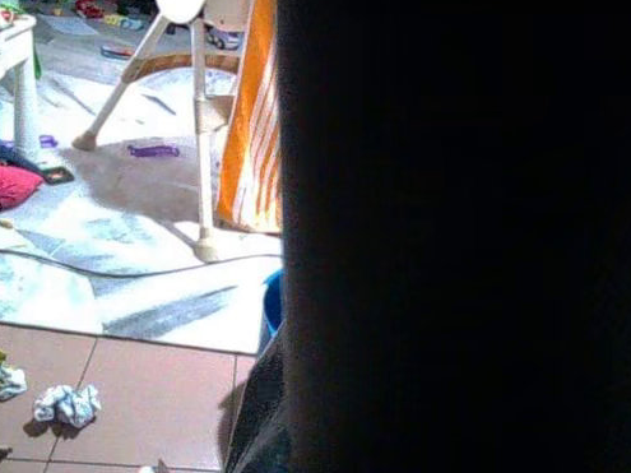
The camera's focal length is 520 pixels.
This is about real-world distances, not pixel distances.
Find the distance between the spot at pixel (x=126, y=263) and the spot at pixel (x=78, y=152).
54.8 centimetres
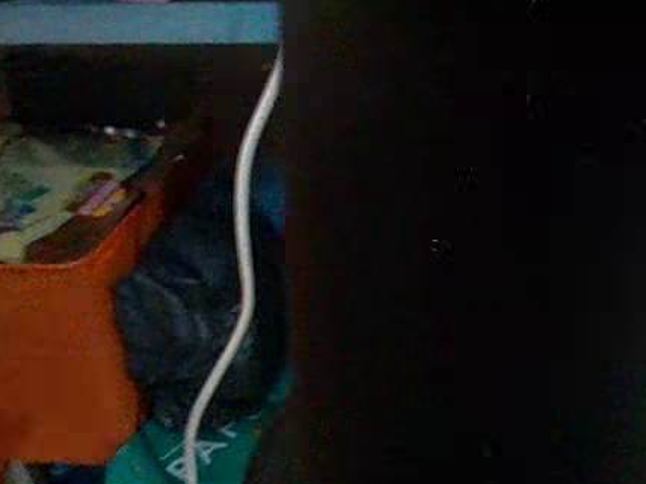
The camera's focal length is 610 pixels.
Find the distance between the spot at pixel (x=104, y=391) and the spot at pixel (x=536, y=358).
46.2 centimetres
